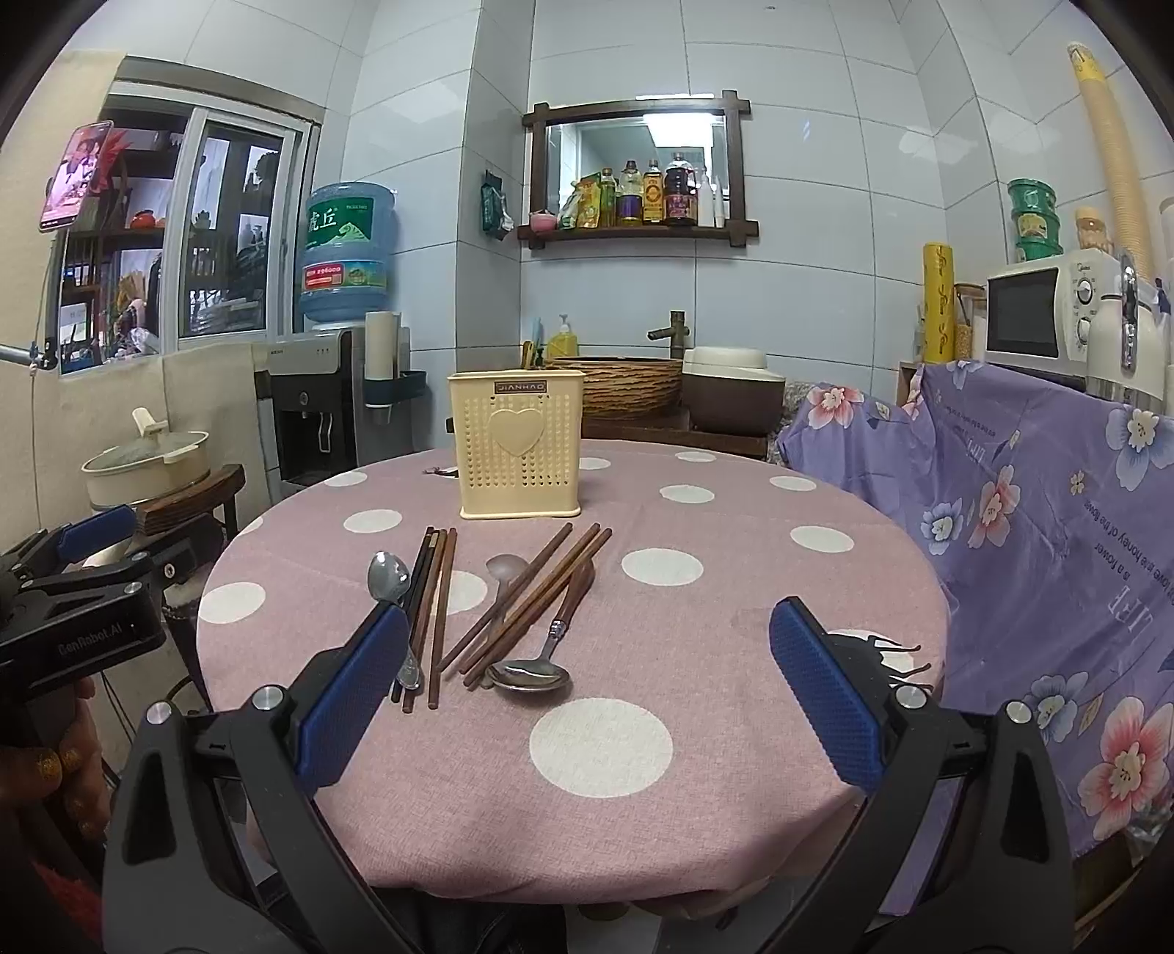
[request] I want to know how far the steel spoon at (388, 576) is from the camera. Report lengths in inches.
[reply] Approx. 12.7in.
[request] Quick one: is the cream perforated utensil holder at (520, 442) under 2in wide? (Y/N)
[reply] N.
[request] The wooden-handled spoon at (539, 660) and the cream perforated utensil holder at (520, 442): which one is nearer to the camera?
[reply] The wooden-handled spoon.
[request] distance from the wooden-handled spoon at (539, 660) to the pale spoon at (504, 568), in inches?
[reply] Approx. 4.7in.
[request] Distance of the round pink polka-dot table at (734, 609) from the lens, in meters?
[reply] Approx. 0.315m.
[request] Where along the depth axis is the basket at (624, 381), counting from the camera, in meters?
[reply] Approx. 1.026m.
